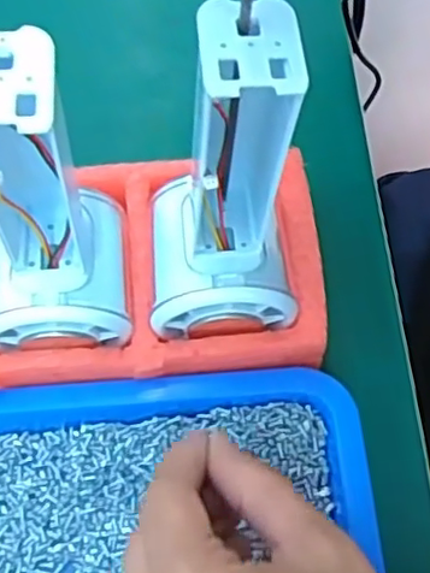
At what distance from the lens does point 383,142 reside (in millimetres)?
740

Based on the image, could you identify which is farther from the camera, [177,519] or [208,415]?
[208,415]

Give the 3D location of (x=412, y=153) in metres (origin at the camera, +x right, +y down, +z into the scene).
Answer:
(0.211, -0.143, 0.746)

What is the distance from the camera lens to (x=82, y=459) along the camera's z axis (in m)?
0.285

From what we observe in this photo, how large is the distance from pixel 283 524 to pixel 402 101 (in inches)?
23.51

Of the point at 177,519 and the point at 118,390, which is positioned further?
the point at 118,390

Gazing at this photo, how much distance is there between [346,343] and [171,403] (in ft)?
0.249

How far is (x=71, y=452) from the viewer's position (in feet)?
0.940

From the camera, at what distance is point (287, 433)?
28.2 cm

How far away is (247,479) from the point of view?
0.708 feet

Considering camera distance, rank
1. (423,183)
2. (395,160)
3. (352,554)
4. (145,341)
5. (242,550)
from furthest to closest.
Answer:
(395,160) > (423,183) > (145,341) > (242,550) > (352,554)

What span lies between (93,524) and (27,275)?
10.3cm

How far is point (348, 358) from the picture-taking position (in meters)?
0.288

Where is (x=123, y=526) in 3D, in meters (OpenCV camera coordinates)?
(-0.036, 0.094, 0.274)

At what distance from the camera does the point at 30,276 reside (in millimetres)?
250

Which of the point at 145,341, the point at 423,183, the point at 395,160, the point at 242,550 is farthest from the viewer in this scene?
the point at 395,160

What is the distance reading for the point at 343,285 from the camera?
0.298 meters

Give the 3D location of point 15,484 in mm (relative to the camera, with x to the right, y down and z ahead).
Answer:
(-81, 80, 283)

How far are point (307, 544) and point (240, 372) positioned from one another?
0.315ft

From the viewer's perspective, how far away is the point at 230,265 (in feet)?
0.830

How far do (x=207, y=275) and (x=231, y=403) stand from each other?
0.061m

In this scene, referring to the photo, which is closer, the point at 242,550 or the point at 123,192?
the point at 242,550

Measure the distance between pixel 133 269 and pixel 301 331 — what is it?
72mm
